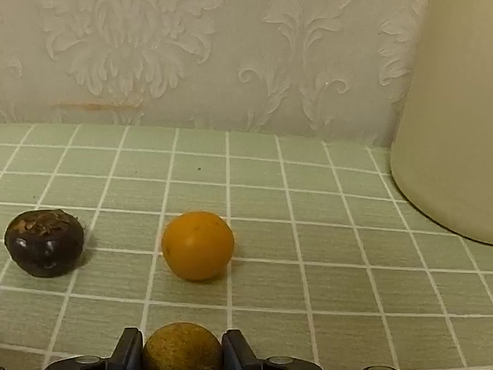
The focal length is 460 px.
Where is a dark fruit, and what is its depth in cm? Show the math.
Position in the image: (46, 242)
Opposite edges: (44, 209), (44, 277)
Apparent span = 277 - 209 = 68 px
True span ~ 3.3 cm
Distance from the camera = focal length * true span / apparent span = 460 * 3.3 / 68 = 22.3 cm
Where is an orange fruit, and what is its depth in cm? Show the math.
Position in the image: (198, 240)
Opposite edges: (161, 246), (233, 246)
Apparent span = 233 - 161 = 72 px
True span ~ 3.3 cm
Distance from the camera = focal length * true span / apparent span = 460 * 3.3 / 72 = 21.1 cm
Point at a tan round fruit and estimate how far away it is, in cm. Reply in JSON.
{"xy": [181, 356], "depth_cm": 13.0}
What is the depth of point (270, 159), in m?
0.316
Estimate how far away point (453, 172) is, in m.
0.243
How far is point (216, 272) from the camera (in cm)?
21.5
